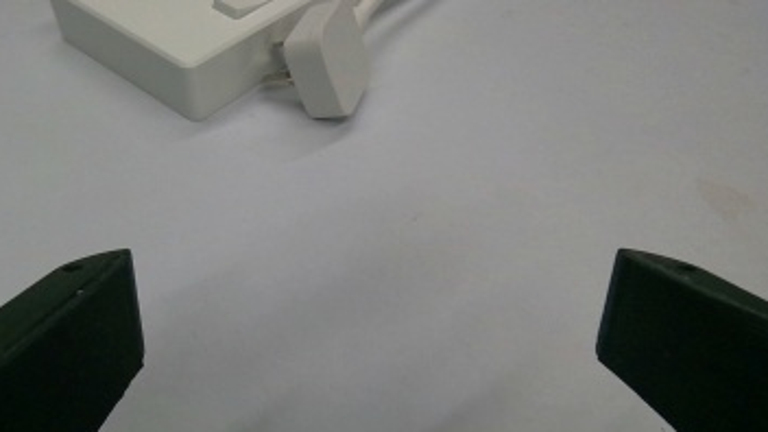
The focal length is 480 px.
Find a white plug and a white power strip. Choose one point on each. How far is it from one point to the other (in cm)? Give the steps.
White plug: pixel (326, 57), depth ≈ 16.5 cm
White power strip: pixel (195, 49), depth ≈ 17.2 cm
Offset in the image plane ≈ 4.8 cm
Depth offset = 17.2 − 16.5 = 0.7 cm
Straight-line distance = √(offset in the image plane² + depth offset²) = √(4.8² + 0.7²) = 4.9 cm
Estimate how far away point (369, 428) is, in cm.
12.2
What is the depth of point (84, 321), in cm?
7.2
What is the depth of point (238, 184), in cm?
16.7
